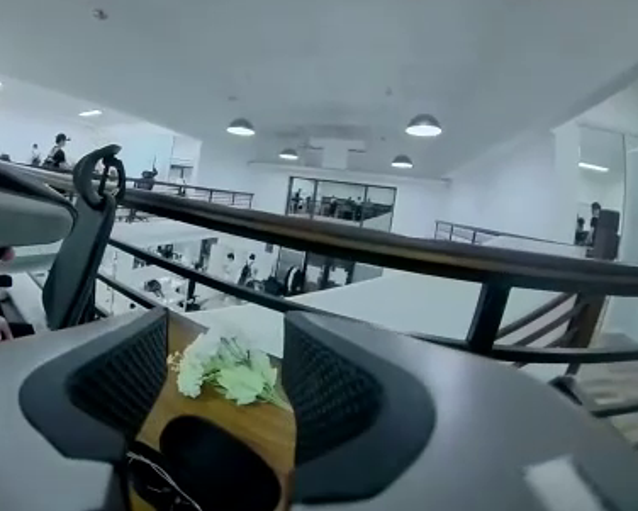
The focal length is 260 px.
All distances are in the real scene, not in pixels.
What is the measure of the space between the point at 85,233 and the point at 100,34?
365.4 cm

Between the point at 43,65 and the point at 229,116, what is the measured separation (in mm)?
3550

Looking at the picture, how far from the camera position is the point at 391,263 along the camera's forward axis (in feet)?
1.988

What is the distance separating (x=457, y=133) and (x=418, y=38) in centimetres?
208.6

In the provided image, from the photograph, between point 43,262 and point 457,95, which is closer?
point 43,262

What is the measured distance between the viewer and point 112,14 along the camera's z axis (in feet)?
4.830

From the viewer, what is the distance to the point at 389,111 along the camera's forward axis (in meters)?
4.446

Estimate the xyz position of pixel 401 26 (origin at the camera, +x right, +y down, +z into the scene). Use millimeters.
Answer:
(1260, -2683, 2505)

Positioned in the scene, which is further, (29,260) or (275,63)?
(275,63)

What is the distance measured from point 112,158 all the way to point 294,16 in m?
3.229

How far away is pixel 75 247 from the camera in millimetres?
446

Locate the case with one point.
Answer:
[214, 472]

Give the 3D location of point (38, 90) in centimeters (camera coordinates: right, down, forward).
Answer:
(-428.3, -242.1, 183.9)

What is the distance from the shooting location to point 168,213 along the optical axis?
2.289 ft

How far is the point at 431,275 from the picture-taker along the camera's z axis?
1.977 feet

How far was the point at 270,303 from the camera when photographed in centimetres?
69.5

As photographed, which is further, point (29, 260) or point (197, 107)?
point (197, 107)

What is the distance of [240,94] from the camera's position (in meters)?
3.775
